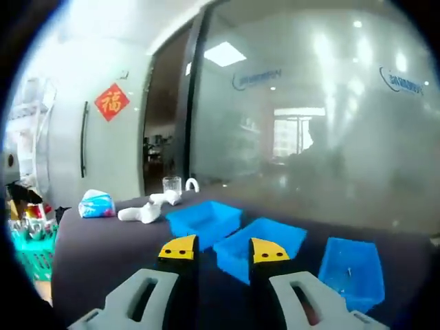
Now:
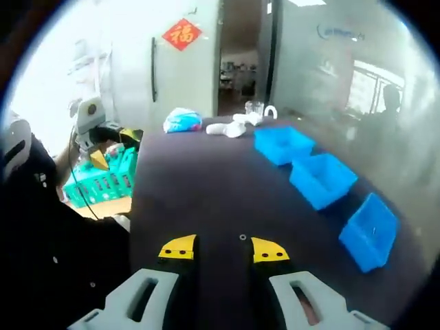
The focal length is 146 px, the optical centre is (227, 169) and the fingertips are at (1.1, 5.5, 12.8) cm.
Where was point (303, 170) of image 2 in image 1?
[230, 254]
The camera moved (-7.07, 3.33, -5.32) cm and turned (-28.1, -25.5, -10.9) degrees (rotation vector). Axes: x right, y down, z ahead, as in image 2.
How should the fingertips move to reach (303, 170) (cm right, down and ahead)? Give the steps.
Same point in image 1: (230, 254)
Lens distortion: too large to triangulate
Estimated depth ≈ 27.2 cm
Right of the camera ≈ 15.7 cm
Down from the camera ≈ 0.2 cm
From the fingertips = (right, down, depth) − fingertips = (15.7, 0.2, 27.2) − (1.1, 5.5, 12.8) = (14.6, -5.3, 14.4) cm
Between the fingers? no
